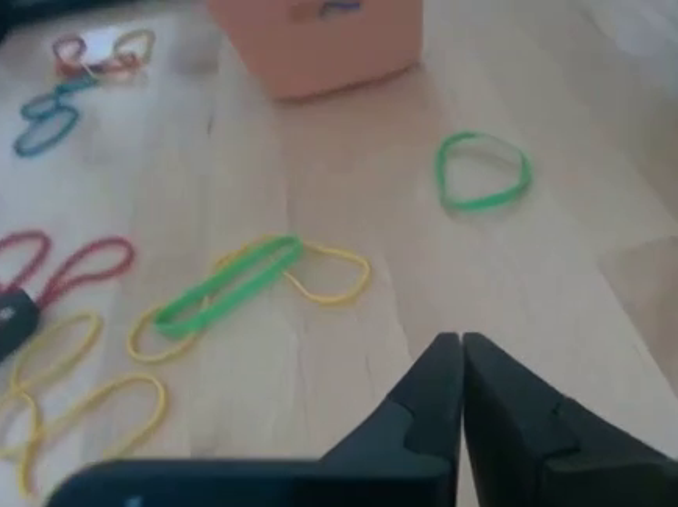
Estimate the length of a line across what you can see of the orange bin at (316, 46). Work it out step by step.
Real size ~ 12.1 cm
Opposite edges: (236, 49), (421, 49)
Apparent size = 421 - 236 = 185 px
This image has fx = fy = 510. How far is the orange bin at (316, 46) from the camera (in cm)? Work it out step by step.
Distance = focal length * real size / apparent size = 510 * 12.1 / 185 = 33.4 cm
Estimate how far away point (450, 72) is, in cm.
35.9
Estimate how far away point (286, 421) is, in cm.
20.3
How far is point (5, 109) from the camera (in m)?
0.415
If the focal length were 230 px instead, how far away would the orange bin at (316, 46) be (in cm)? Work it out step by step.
Distance = focal length * real size / apparent size = 230 * 12.1 / 185 = 15.0 cm
